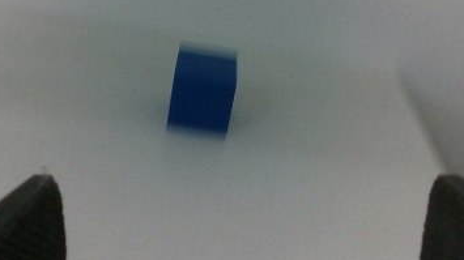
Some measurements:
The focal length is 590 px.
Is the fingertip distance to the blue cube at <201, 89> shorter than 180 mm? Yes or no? no
